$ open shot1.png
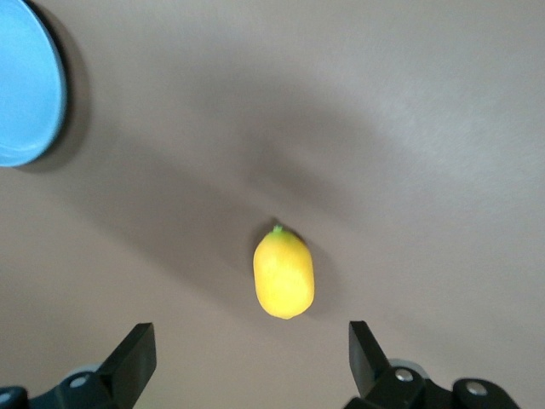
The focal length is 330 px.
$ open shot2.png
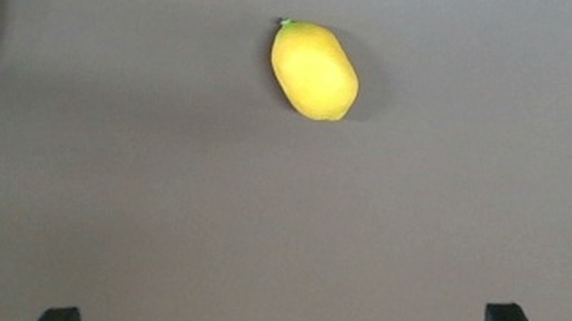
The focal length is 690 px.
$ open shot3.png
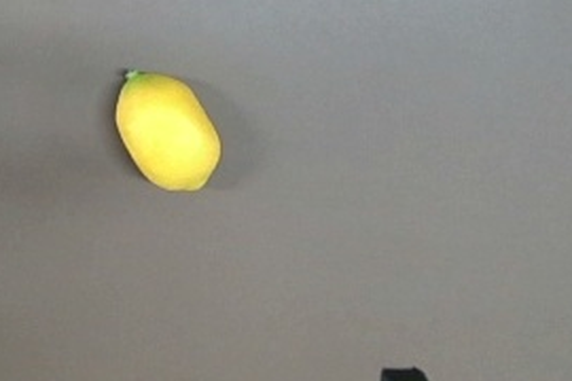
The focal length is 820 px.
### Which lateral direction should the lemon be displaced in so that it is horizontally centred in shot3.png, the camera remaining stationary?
Right

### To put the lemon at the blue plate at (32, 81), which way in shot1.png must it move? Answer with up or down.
Up

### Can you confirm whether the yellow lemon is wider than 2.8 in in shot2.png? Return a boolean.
False

